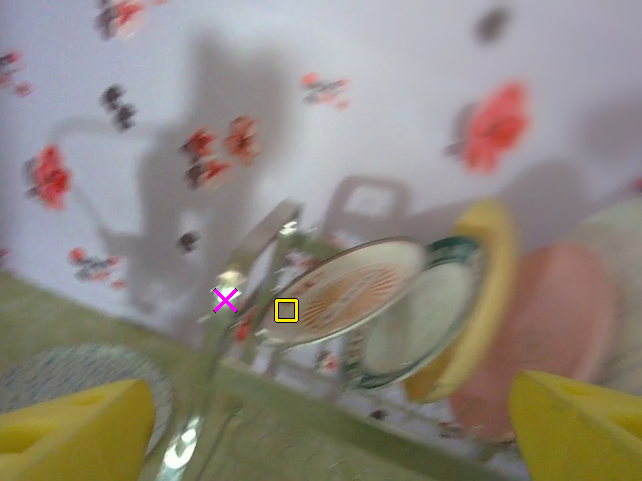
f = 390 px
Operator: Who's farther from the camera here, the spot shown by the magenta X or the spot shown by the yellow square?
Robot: the spot shown by the yellow square
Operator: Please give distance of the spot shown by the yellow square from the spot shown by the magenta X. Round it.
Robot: 11 centimeters
